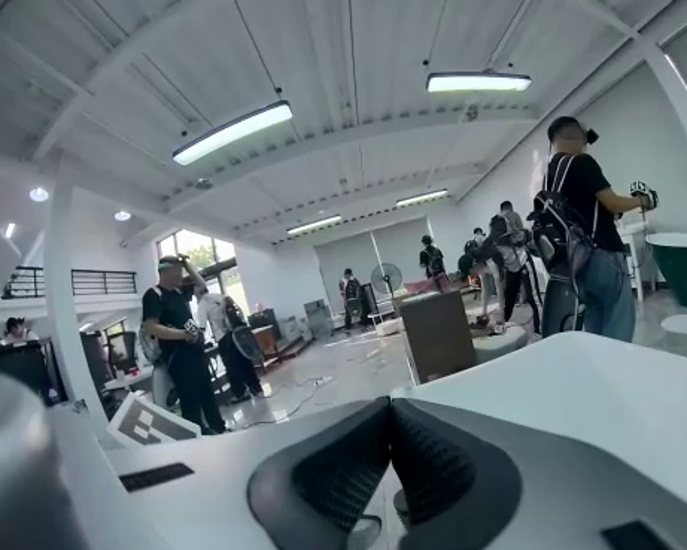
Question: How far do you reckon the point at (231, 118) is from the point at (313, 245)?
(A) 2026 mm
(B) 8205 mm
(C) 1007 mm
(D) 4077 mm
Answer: (D) 4077 mm

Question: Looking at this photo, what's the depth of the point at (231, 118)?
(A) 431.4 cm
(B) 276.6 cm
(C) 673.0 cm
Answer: (B) 276.6 cm

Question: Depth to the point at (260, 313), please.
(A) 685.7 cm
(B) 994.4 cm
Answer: (A) 685.7 cm

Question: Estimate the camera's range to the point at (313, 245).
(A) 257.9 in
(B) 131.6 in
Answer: (A) 257.9 in

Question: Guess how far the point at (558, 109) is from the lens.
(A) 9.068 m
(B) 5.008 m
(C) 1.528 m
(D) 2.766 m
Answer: (D) 2.766 m

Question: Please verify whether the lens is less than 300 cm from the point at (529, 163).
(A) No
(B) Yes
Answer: (A) No

